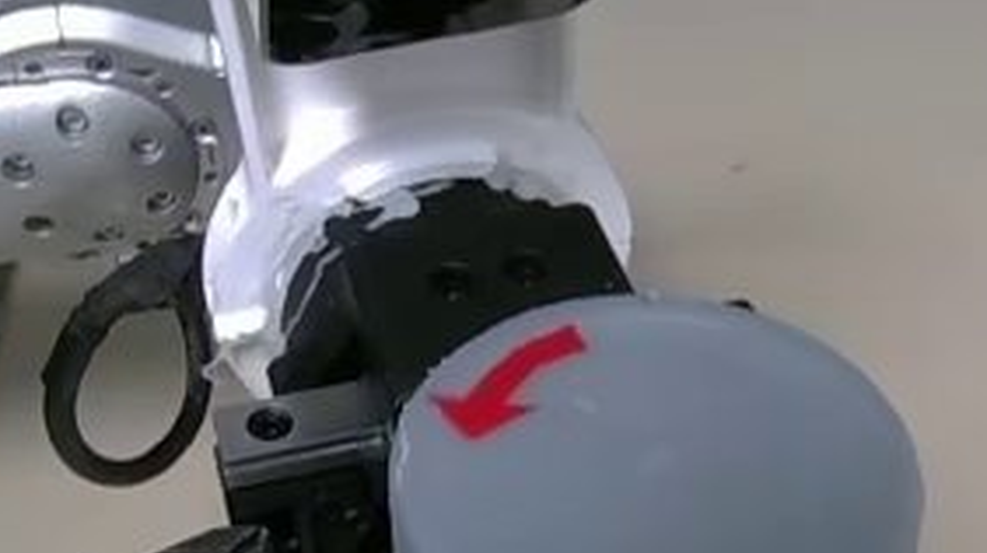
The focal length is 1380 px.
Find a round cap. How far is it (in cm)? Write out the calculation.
Position in the image: (656, 498)
Edge pixels: (389, 497), (917, 523)
Size in pixels = sqrt((917 - 389)^2 + (523 - 497)^2) = 529 px
Real size ≈ 4.8 cm
Distance from the camera = focal length * real size / size in pixels = 1380 * 4.8 / 529 = 12.5 cm
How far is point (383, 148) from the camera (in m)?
0.20
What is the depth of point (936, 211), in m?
0.43
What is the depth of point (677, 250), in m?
0.41
